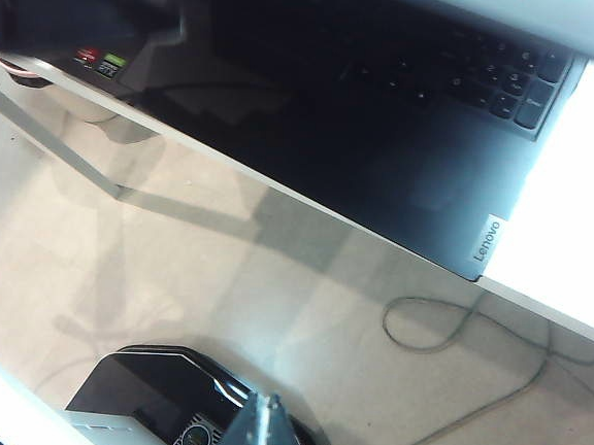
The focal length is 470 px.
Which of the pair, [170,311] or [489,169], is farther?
[170,311]

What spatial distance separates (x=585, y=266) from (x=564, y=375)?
77.5 centimetres

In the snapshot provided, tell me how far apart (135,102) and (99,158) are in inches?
38.21

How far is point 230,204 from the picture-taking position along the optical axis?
1126 millimetres

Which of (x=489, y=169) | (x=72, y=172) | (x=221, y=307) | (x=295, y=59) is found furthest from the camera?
(x=72, y=172)

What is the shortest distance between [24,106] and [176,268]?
66.6cm

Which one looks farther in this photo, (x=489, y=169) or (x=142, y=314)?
(x=142, y=314)

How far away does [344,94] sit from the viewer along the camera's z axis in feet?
1.027

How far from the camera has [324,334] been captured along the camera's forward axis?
1005 mm

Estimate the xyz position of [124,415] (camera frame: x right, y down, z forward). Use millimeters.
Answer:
(-328, 368, 912)

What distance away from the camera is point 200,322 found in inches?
41.35

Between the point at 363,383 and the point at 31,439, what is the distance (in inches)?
29.64

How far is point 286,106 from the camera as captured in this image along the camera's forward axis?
31.6cm

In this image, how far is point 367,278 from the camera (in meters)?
1.027

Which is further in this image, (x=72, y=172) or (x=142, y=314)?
(x=72, y=172)

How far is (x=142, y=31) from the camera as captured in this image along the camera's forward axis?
0.732ft

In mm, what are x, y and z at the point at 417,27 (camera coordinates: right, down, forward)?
(83, -135, 322)

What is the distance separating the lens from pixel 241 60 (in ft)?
1.090

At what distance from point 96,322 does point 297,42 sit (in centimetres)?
95.3

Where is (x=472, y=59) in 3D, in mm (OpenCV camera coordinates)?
(117, -109, 309)

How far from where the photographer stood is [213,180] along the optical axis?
1.151 meters

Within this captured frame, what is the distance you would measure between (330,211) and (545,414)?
0.845 m

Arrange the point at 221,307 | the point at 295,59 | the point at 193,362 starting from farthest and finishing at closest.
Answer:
the point at 221,307 → the point at 193,362 → the point at 295,59
